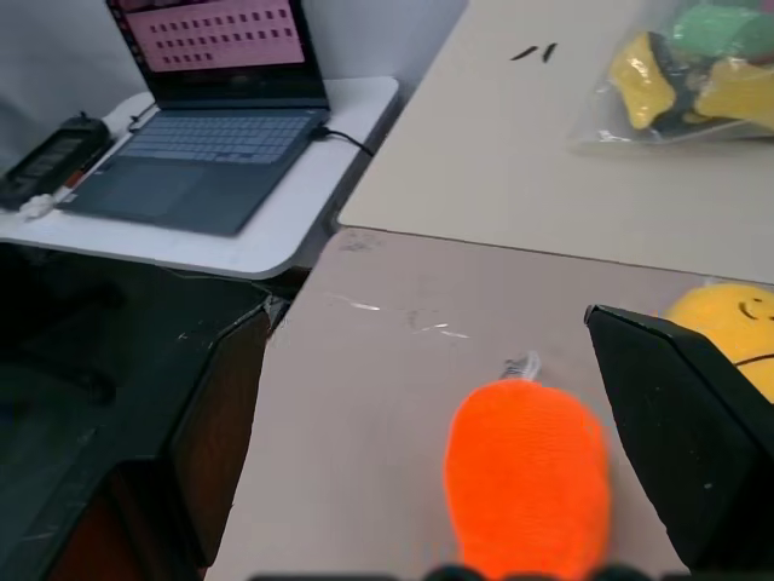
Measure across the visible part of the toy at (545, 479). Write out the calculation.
Real size ≈ 6.5 cm
Edges: (445, 479), (607, 479)
Size in pixels = 607 − 445 = 162 px
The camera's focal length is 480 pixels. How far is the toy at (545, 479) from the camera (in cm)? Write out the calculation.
Distance = focal length × real size / size in pixels = 480 × 6.5 / 162 = 19.3 cm
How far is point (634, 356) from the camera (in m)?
0.085
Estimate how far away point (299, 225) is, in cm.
57.2
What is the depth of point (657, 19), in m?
0.335
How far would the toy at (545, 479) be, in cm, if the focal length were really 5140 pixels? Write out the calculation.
Distance = focal length × real size / size in pixels = 5140 × 6.5 / 162 = 206.2 cm
